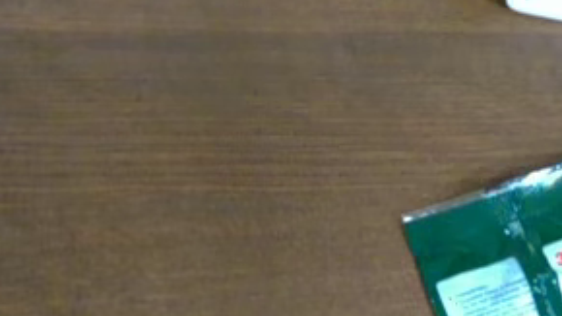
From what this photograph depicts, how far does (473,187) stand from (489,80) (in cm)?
7.7

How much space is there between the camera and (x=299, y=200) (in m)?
0.369

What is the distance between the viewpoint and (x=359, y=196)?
1.230 ft

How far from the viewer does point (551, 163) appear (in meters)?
0.400

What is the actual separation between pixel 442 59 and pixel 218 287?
0.684ft

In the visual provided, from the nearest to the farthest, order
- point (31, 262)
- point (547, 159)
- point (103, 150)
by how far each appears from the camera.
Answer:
1. point (31, 262)
2. point (103, 150)
3. point (547, 159)

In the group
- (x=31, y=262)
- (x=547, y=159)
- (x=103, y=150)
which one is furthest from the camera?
(x=547, y=159)

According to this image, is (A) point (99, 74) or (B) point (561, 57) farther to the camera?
(B) point (561, 57)

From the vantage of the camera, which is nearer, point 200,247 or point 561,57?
point 200,247

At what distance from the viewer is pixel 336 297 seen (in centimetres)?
35.2

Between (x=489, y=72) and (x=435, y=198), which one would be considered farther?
(x=489, y=72)

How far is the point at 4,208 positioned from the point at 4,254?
0.083 feet

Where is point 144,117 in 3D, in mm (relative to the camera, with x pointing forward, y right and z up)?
(375, -77, 22)

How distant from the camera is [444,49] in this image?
419 mm

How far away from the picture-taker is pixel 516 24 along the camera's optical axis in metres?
0.434

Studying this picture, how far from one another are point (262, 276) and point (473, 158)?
0.155 metres

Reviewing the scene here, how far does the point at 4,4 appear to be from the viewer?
1.274 ft

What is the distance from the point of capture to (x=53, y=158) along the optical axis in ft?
1.182

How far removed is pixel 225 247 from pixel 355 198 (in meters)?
0.082

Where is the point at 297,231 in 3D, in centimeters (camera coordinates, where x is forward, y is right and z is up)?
(36.3, 1.0, -4.3)

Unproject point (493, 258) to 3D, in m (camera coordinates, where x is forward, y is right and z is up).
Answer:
(0.362, 0.127, -0.060)

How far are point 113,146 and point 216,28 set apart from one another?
97 millimetres

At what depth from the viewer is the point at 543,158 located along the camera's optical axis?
401 mm
